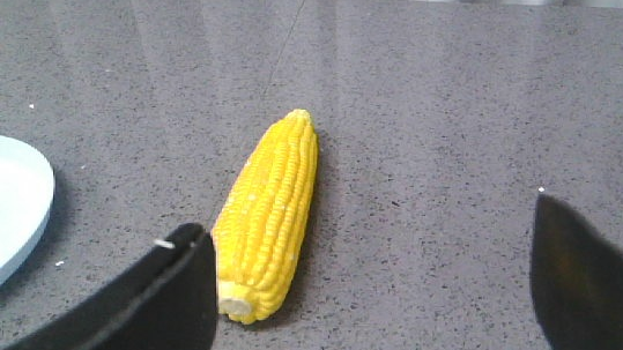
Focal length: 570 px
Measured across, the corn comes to 49 mm.
